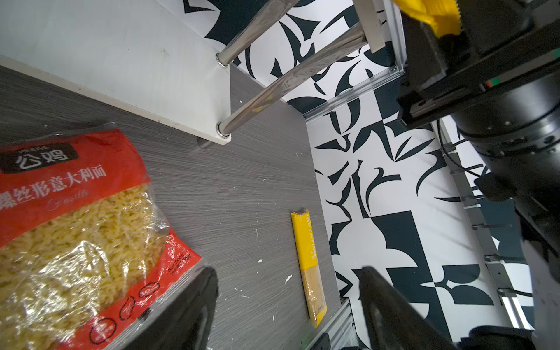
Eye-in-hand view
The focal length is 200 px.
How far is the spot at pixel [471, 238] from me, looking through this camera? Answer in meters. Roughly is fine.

0.57 m

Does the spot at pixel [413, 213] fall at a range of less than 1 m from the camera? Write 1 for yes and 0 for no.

1

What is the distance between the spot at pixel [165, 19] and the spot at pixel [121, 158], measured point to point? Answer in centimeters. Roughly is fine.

24 cm

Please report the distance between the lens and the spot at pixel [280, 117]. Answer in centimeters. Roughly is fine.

71 cm

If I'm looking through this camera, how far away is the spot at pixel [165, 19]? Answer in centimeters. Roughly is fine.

33 cm

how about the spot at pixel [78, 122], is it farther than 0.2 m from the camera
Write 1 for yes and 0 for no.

1

